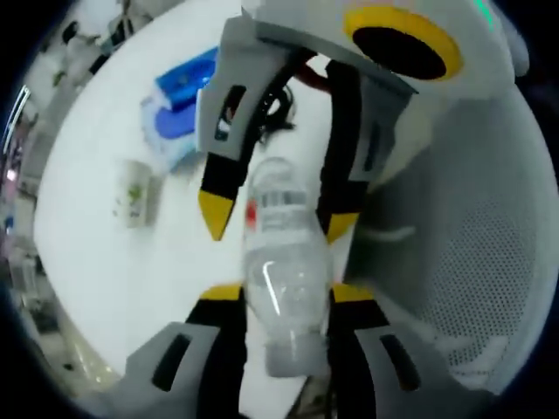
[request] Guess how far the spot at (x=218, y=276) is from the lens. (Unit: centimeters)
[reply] Its depth is about 19.4 cm.
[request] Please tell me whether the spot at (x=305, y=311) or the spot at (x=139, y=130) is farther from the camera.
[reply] The more distant is the spot at (x=139, y=130).
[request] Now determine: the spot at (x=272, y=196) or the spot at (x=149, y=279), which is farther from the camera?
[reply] The spot at (x=149, y=279) is deeper.
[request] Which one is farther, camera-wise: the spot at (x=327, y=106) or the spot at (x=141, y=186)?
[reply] My answer is the spot at (x=327, y=106).
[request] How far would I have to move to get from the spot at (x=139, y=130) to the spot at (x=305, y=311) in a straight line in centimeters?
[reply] About 37.0 cm apart.
